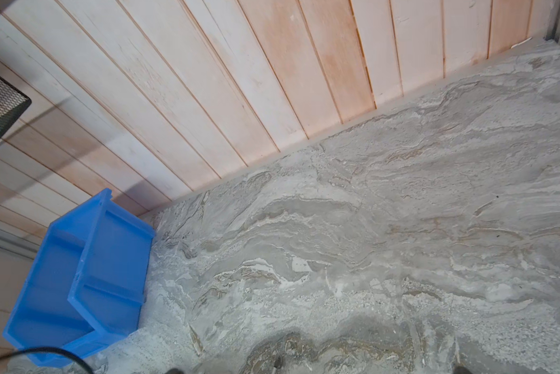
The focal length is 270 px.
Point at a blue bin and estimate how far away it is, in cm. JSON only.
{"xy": [98, 250], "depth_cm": 43.9}
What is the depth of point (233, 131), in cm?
50.9
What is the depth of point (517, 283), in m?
0.269
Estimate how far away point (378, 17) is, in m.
0.386
